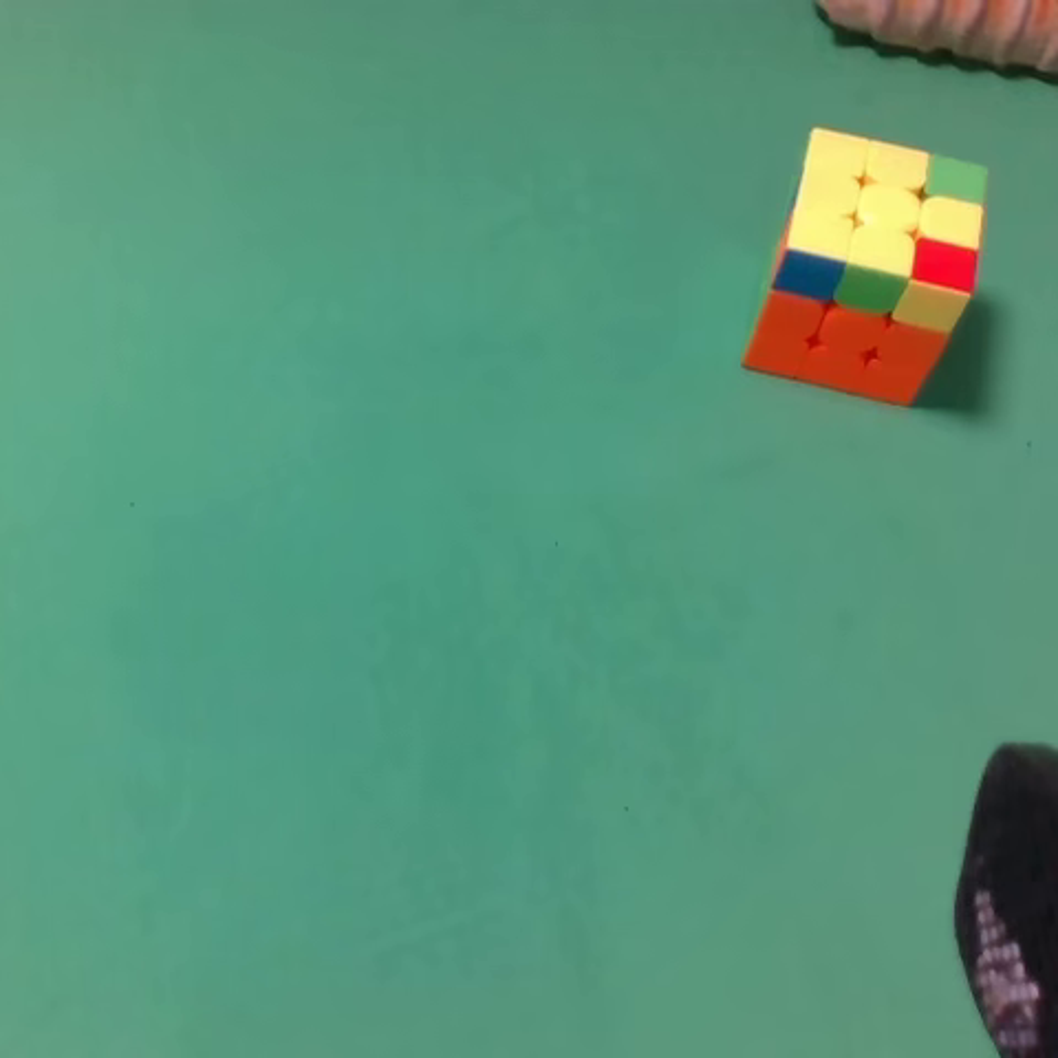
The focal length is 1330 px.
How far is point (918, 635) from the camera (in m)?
0.39
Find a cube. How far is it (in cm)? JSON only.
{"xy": [869, 292], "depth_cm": 39.9}
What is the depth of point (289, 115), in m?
0.50
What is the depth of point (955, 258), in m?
0.39
